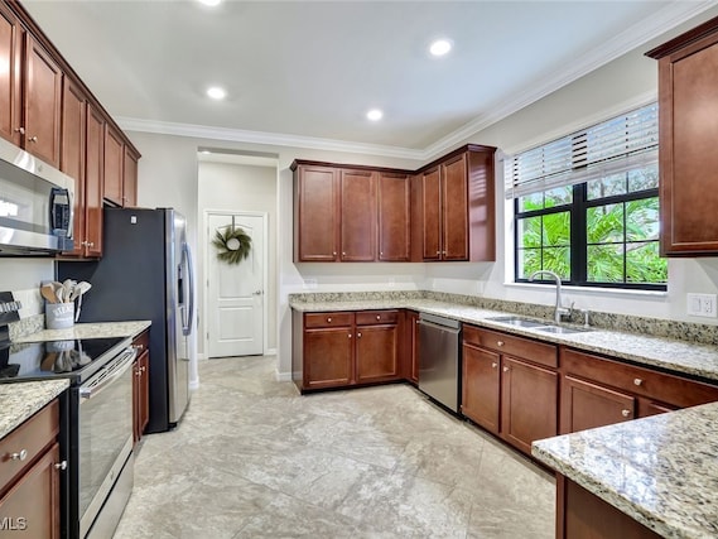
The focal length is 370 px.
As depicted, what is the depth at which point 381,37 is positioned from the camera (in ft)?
7.82

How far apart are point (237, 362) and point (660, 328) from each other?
14.6 ft

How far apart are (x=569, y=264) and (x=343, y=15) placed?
96.5 inches

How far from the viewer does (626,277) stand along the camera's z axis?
2628 mm

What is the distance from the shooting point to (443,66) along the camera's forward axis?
2.74 metres

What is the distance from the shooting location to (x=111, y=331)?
234 cm

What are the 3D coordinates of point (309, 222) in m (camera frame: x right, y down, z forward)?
(-0.54, -0.51, 3.95)

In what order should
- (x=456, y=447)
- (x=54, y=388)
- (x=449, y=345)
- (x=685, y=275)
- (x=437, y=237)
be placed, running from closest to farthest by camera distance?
1. (x=54, y=388)
2. (x=685, y=275)
3. (x=456, y=447)
4. (x=449, y=345)
5. (x=437, y=237)

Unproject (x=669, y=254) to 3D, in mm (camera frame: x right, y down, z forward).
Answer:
(1571, -77, 1930)

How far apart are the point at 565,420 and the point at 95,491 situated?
2.46m

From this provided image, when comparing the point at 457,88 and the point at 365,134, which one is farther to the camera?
the point at 365,134

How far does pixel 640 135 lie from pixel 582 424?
1857 mm

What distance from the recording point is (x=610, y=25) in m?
2.35

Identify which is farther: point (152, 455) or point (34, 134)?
point (152, 455)

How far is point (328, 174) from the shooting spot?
4000 mm

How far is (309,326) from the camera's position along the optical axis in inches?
144

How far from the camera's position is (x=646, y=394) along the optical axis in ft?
5.86

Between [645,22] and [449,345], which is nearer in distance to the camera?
[645,22]

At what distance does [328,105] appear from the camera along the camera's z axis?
334 centimetres

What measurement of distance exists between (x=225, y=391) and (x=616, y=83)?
4.23m

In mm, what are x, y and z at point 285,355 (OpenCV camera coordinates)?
(-857, 994, 4200)

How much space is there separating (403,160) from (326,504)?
3906 mm

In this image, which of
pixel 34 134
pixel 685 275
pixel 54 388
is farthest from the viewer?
pixel 685 275
